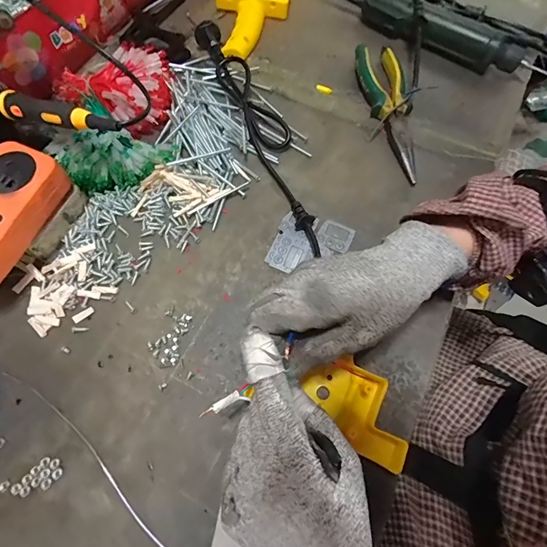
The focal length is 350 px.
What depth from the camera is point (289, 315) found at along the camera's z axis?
0.23 metres

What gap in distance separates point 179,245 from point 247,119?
166 millimetres

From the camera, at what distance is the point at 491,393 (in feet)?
1.31

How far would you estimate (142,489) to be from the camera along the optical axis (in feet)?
0.88

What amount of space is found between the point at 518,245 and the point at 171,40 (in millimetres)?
452

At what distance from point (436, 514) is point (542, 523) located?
15.1 centimetres

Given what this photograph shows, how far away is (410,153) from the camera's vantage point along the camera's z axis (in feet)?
1.22

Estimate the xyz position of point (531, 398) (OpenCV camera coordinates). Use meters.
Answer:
(0.217, 0.104, 0.297)

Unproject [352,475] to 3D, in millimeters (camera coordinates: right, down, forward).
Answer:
(47, 120, 212)

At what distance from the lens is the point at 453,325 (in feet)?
1.69

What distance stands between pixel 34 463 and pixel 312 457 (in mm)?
228

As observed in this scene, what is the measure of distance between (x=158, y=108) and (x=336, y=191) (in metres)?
0.22

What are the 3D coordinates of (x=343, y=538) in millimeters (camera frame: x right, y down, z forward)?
(38, 143, 193)

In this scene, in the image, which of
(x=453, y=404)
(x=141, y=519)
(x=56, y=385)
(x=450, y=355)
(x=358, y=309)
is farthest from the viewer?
(x=450, y=355)

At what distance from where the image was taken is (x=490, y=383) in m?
0.41

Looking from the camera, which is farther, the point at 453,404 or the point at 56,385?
the point at 453,404

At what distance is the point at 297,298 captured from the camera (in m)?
0.23

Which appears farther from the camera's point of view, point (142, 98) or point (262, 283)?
point (142, 98)

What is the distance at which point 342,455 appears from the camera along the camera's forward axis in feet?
0.72

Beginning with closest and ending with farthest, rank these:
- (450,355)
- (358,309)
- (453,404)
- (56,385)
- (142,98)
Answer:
1. (358,309)
2. (56,385)
3. (142,98)
4. (453,404)
5. (450,355)

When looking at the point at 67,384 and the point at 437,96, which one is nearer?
the point at 67,384

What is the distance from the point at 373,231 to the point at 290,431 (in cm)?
23.0

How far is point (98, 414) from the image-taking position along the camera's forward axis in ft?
0.94
